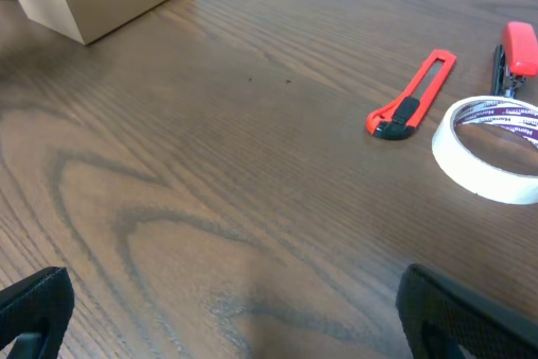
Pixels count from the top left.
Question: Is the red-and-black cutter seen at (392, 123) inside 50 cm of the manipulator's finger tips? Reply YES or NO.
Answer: YES

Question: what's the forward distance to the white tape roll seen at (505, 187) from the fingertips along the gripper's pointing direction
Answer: 13.6 cm

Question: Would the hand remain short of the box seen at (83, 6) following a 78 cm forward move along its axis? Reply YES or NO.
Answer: NO

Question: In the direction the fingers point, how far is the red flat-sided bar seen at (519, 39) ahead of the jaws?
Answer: 24.9 cm

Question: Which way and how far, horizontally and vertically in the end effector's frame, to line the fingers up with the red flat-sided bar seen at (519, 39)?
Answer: right: 25.1 cm / up: 4.8 cm

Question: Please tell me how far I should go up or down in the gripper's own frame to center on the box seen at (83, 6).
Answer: up: 7.5 cm

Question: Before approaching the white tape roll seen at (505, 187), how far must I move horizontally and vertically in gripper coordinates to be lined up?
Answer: right: 18.6 cm / down: 3.9 cm

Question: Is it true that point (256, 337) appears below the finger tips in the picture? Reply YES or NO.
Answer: YES

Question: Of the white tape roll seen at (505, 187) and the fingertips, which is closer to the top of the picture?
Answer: the white tape roll seen at (505, 187)

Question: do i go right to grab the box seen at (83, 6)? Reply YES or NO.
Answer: NO

